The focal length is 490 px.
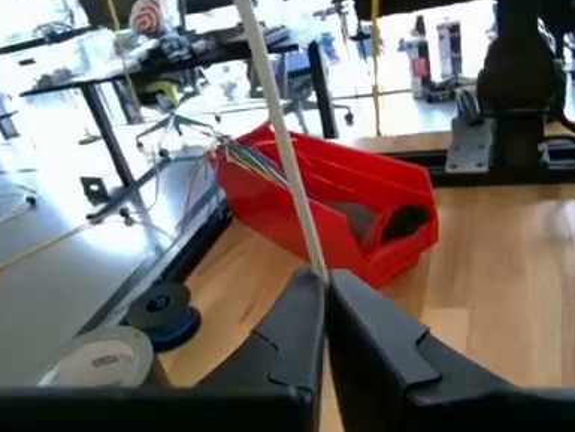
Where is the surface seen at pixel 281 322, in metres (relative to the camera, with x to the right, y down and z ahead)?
(-0.001, 0.017, 0.077)

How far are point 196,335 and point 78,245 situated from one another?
2287 millimetres

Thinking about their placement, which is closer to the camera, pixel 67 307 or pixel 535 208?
pixel 535 208

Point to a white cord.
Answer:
(308,229)

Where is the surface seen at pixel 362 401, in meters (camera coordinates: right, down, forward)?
(0.012, 0.031, 0.080)

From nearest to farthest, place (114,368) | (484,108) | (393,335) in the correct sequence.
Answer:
(393,335) < (114,368) < (484,108)

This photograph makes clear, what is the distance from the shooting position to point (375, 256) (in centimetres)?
39.9

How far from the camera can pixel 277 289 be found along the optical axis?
46.1 cm

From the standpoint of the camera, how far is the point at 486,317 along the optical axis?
14.58 inches

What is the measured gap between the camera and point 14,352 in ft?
6.167

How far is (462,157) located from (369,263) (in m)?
0.215

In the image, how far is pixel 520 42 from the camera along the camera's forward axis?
1.609 ft

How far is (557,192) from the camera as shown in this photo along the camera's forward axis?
47.6 centimetres

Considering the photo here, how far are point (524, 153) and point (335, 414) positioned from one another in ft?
1.137

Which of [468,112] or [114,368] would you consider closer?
[114,368]

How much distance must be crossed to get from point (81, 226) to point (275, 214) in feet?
8.028

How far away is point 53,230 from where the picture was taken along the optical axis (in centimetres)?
270.4

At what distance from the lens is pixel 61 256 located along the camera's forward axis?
2.441m
